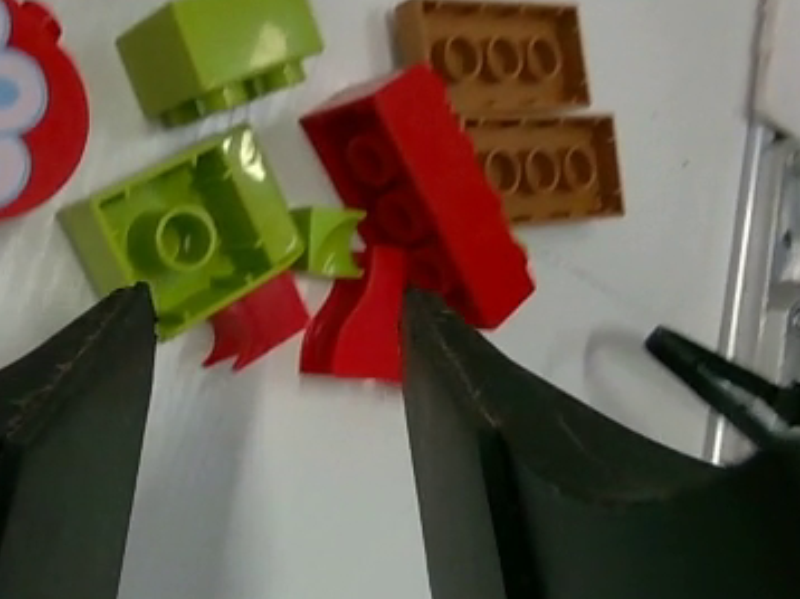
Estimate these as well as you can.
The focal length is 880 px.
For this frame, decide whether the end effector is aligned with the green brick at 197,226 to within 0.41 inches.
A. No
B. Yes
A
